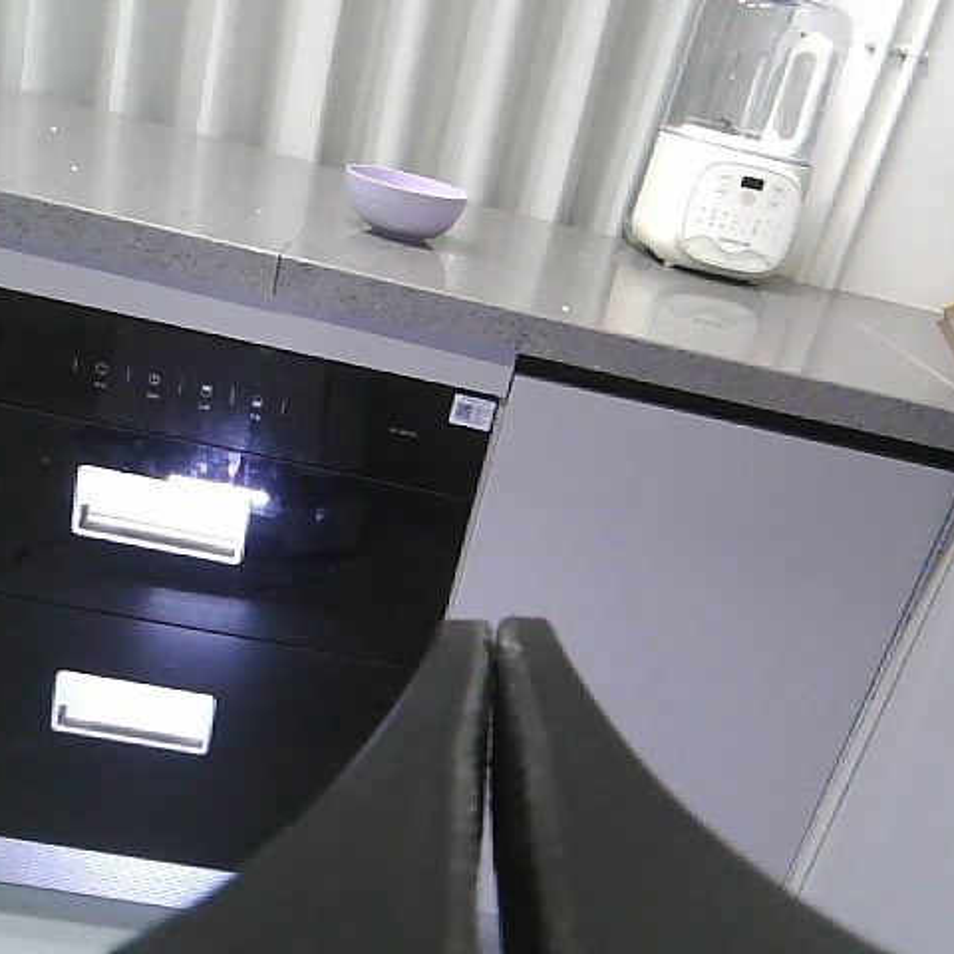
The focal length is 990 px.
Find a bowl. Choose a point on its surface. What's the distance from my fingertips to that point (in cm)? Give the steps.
Where the fingertips would meet: pixel (499, 697), depth ≈ 12.0 cm
Bowl: pixel (400, 203), depth ≈ 102.9 cm
Ahead = object depth - fingertip depth = 102.9 - 12.0 = 90.9 cm
Right of the fingertips ≈ -10.3 cm
Down from the fingertips ≈ -28.7 cm
Total distance = √(ahead² + right² + down²) = √(90.9² + (-10.3)² + (-28.7)²) = 95.9 cm
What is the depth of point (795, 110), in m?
1.31
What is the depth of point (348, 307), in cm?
89.6
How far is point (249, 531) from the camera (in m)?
1.00
